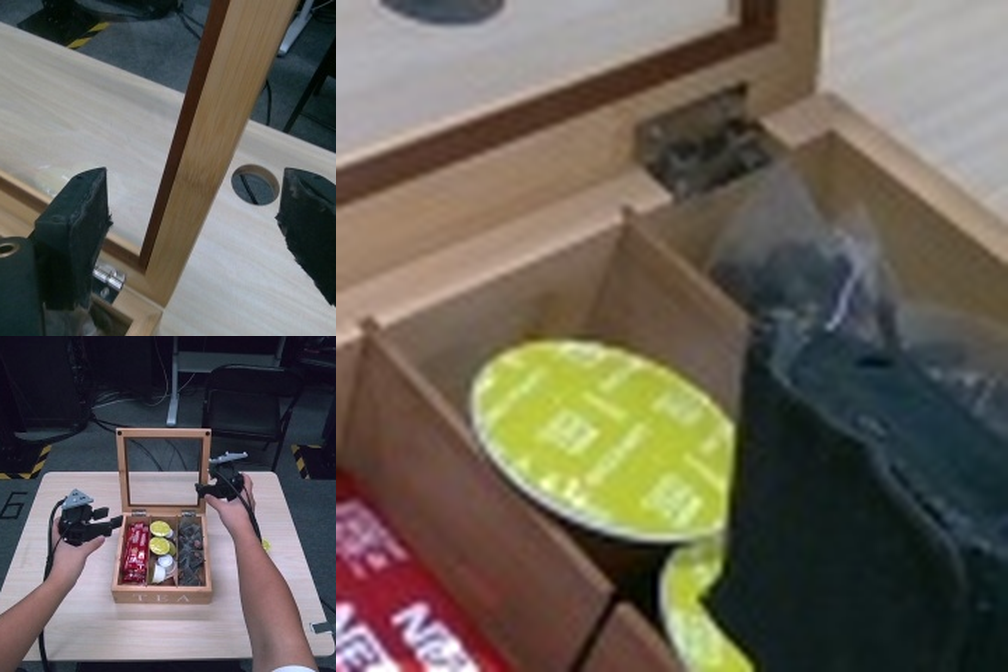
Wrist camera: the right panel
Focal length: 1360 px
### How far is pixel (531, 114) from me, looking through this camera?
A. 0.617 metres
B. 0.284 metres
B

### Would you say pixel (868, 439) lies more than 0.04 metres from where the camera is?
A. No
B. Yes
B

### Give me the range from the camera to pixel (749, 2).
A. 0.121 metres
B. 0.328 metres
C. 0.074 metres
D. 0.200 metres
B

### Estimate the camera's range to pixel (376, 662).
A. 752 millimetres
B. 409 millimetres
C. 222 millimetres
C

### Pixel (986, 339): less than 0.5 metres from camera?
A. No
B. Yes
B

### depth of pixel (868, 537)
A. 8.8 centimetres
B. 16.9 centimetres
A

